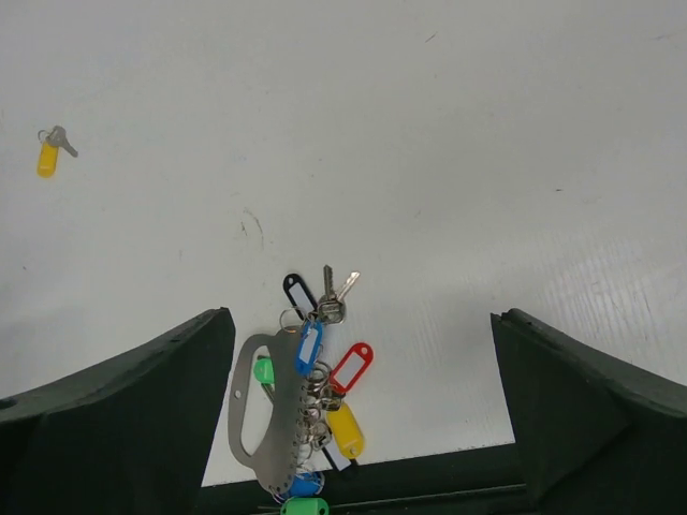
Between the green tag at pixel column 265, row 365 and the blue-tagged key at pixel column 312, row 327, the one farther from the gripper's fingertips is the green tag.
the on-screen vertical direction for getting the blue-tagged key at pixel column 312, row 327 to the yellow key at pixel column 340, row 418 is down
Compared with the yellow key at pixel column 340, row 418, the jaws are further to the right in the image.
